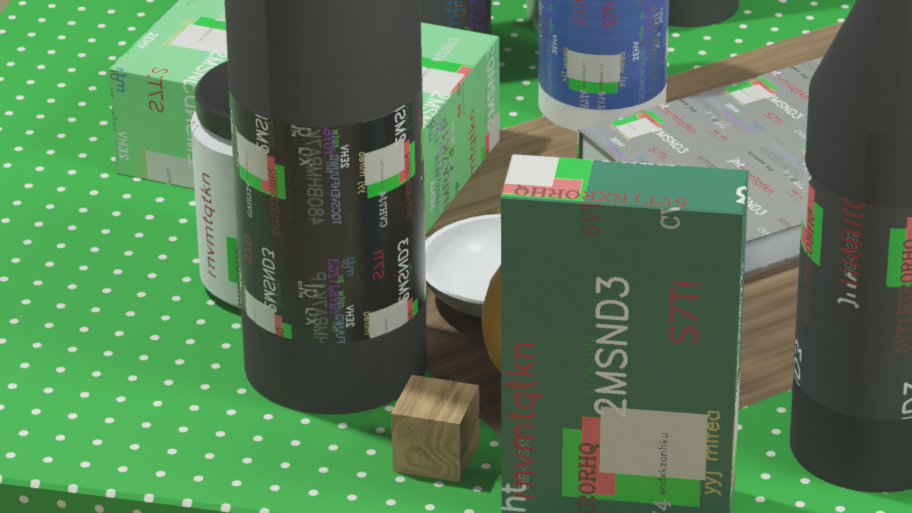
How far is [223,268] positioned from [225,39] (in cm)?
16.9

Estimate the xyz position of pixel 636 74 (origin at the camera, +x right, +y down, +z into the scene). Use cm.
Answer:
(9.6, -9.7, 170.1)

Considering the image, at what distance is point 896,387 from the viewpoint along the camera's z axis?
1406 mm

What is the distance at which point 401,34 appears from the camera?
140.7 centimetres

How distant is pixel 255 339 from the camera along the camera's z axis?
4.899ft

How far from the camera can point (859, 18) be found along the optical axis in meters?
1.343

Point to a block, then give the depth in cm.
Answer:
(435, 428), 143.4 cm

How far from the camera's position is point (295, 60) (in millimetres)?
1395

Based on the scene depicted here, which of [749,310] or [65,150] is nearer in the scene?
[749,310]

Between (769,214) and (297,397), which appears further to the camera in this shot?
(769,214)

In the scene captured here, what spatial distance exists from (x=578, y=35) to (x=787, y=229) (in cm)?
17.1

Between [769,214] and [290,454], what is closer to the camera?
[290,454]

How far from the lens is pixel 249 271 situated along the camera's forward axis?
1.476 m

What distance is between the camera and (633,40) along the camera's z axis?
168.9 cm

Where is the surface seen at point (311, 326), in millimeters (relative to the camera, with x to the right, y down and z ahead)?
(-67, 32, 1468)

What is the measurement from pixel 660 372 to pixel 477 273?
0.239 metres

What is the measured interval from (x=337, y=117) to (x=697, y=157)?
30.2 centimetres

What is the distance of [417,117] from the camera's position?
1444 millimetres
